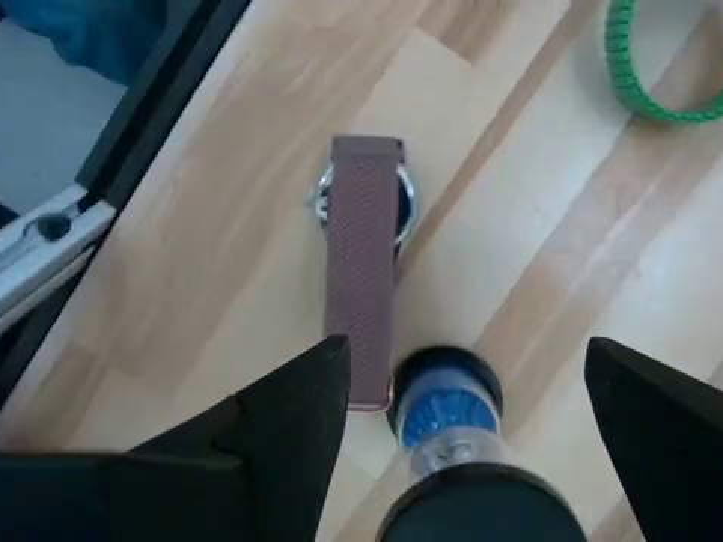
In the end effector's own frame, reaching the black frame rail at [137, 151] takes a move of 12 cm left, 3 cm up and 9 cm forward.
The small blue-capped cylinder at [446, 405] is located 5 cm from the end effector's fingertips.
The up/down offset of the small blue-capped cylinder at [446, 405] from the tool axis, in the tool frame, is 4 cm down.
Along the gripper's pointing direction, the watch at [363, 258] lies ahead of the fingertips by 6 cm.
